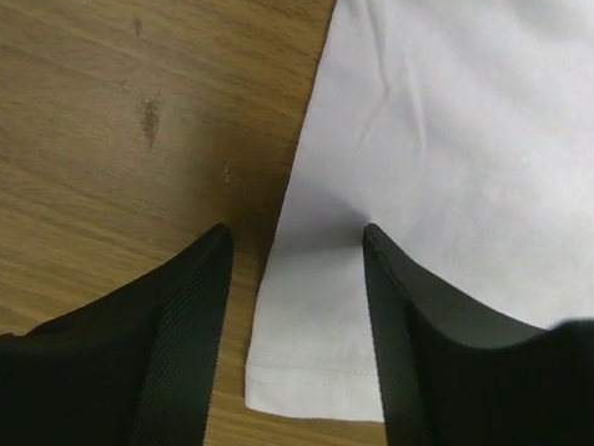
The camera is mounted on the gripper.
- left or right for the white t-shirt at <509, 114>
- right
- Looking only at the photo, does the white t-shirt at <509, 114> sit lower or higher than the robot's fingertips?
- higher
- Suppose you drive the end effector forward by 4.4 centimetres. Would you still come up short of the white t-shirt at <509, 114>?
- no
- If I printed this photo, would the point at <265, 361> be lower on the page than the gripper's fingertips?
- yes
